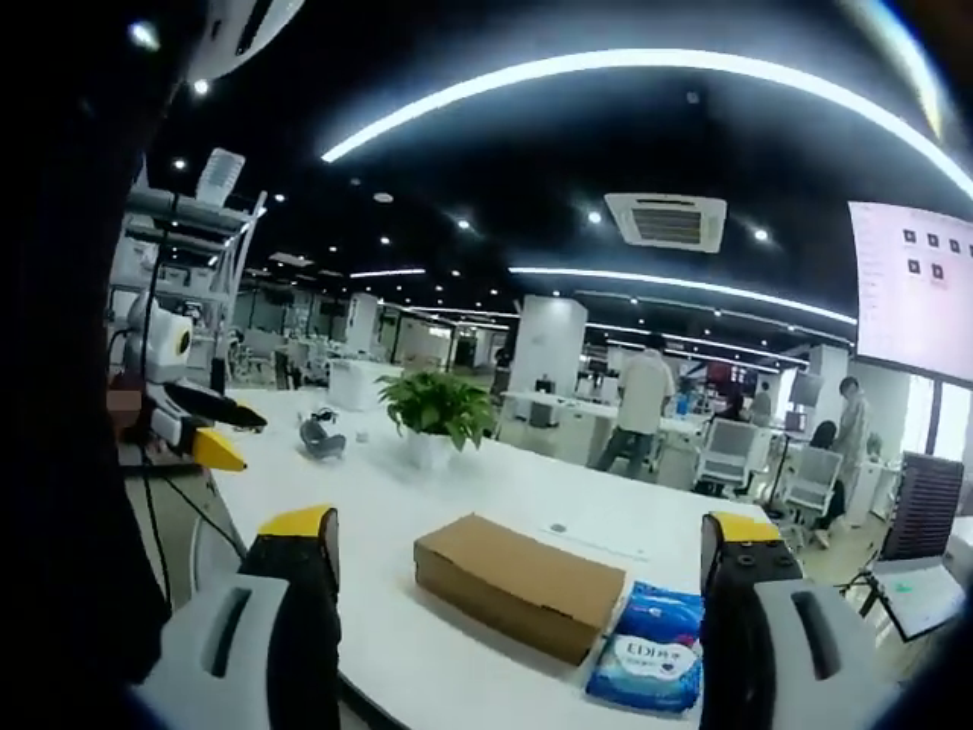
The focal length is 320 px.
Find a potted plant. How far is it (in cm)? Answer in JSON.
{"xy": [444, 414], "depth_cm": 90.8}
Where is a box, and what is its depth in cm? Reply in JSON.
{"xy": [545, 596], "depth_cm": 33.7}
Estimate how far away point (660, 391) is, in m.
2.70
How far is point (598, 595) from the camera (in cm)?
34.6
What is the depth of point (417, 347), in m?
5.64
